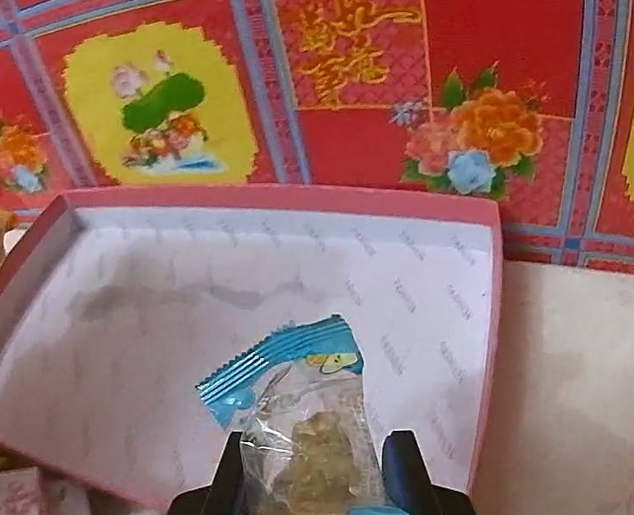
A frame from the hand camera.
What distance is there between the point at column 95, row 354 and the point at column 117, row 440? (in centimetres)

about 5.8 centimetres

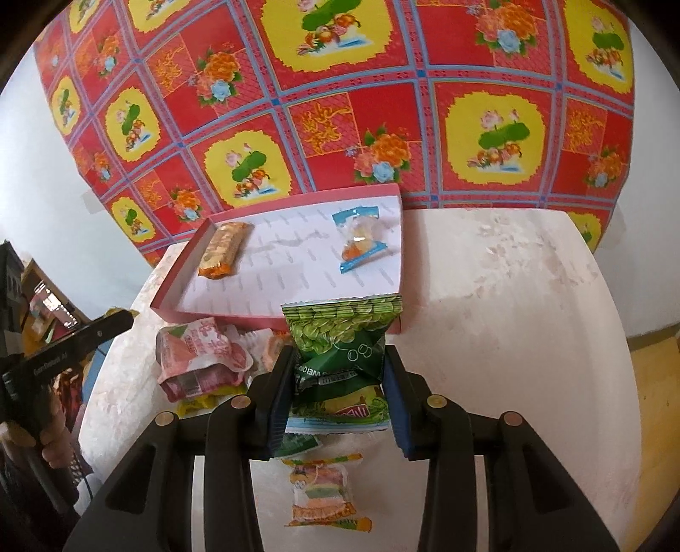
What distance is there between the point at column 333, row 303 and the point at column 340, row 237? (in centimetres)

about 18.2 centimetres

